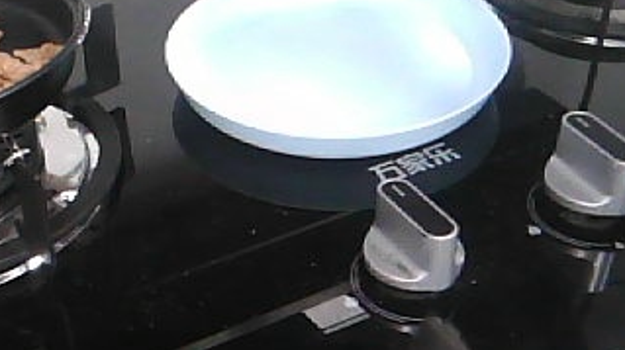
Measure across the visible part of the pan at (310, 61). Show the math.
True size ≈ 18.0 cm
Edge pixels: (167, 60), (510, 60)
Size in the image = 510 − 167 = 343 px
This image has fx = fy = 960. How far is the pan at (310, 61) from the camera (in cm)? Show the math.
Distance = focal length × true size ÷ size in the image = 960 × 18.0 ÷ 343 = 50.4 cm
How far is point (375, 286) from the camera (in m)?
0.404
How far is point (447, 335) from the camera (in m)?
0.113
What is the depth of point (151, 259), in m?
0.432
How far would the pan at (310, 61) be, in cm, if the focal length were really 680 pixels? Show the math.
Distance = focal length × true size ÷ size in the image = 680 × 18.0 ÷ 343 = 35.7 cm
